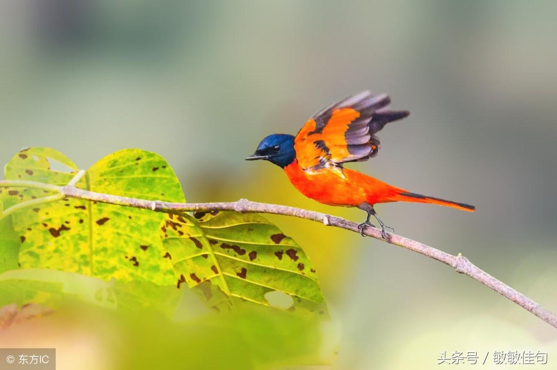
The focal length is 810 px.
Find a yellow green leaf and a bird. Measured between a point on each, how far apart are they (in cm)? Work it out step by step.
Yellow green leaf: pixel (93, 221), depth ≈ 53.8 cm
Bird: pixel (339, 149), depth ≈ 52.6 cm
Offset across the image ≈ 16.9 cm
Depth offset = 53.8 - 52.6 = 1.2 cm
Distance = sqrt(offset across the image^2 + depth offset^2) = sqrt(16.9^2 + 1.2^2) = 16.9 cm
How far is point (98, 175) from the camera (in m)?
0.53
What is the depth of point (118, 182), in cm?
53.2
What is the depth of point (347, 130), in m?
0.52
